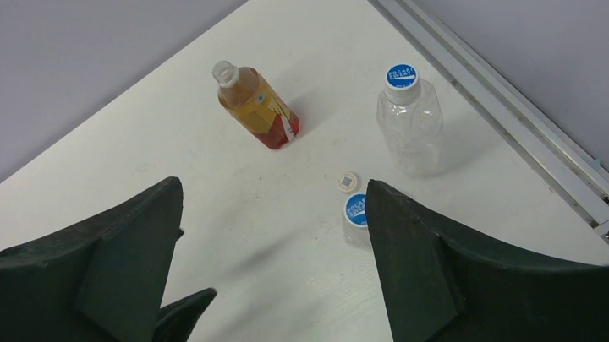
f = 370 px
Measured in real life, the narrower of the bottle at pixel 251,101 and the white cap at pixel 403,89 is the white cap.
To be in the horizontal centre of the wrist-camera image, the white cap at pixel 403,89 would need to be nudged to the left.
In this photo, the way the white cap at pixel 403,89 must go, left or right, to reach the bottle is left.
